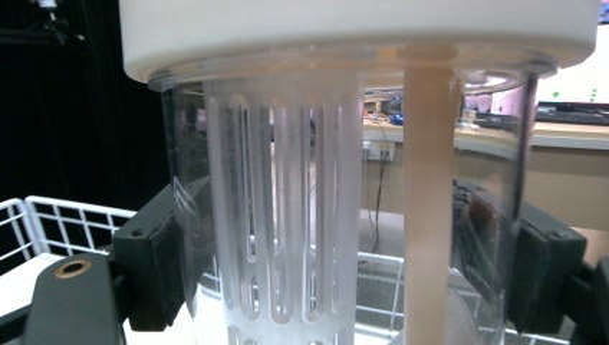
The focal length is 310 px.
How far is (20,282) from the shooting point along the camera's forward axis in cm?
22.9

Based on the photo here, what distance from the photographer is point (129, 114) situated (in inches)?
47.47

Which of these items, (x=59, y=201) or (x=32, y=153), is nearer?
(x=59, y=201)

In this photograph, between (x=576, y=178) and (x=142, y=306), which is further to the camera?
(x=576, y=178)

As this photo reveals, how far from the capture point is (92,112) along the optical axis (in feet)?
3.831

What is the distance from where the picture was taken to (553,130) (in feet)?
4.287

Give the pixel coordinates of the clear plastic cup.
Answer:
[323,216]

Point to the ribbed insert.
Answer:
(283,216)

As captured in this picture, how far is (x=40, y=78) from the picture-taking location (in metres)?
1.028

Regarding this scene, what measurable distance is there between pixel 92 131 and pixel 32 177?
0.255 metres

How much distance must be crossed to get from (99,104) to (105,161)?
0.221 m

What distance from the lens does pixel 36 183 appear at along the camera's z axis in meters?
1.035

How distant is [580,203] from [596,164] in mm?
173

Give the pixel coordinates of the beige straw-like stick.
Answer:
(427, 216)

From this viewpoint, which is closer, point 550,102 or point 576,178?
point 576,178

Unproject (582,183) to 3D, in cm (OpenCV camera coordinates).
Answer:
(116.5, 4.1, 129.0)

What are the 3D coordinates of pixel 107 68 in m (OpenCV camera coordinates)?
(-0.708, -0.379, 1.116)

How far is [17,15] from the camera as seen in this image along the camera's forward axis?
99.3 cm

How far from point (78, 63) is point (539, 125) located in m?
1.881

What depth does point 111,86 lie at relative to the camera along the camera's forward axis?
3.732 feet
